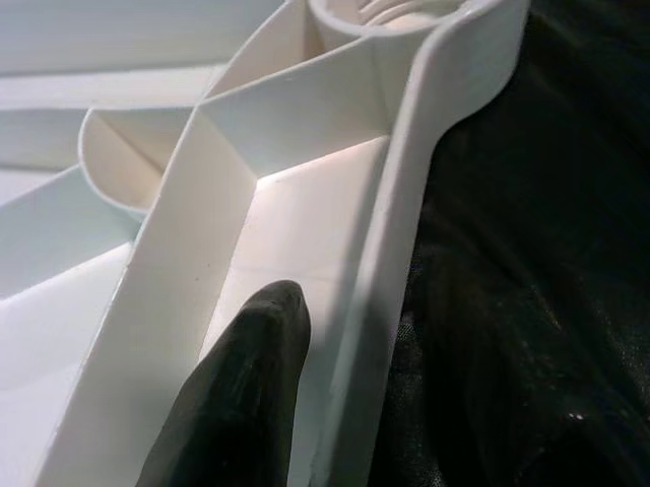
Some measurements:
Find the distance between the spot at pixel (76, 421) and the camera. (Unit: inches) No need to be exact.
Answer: 4 in
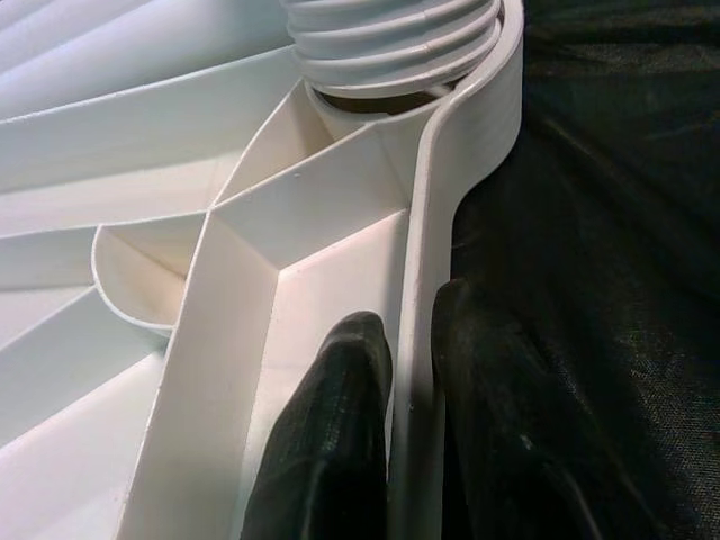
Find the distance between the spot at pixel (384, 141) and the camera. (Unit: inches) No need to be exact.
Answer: 5 in
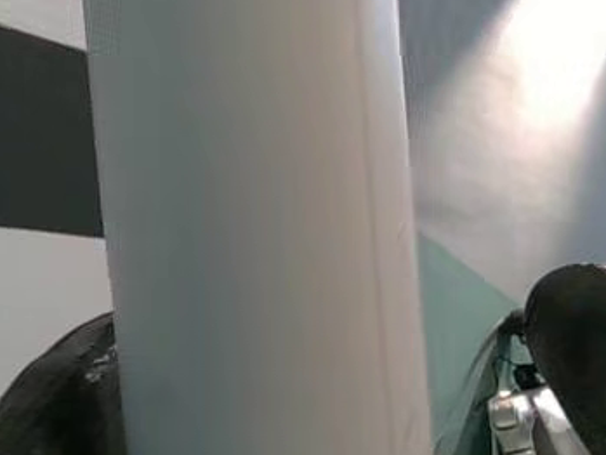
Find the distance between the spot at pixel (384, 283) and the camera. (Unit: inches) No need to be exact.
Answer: 3 in
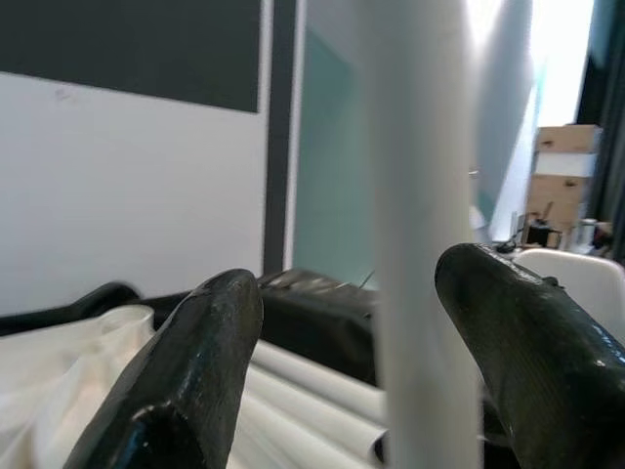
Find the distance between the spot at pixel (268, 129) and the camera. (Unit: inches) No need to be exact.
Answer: 32 in
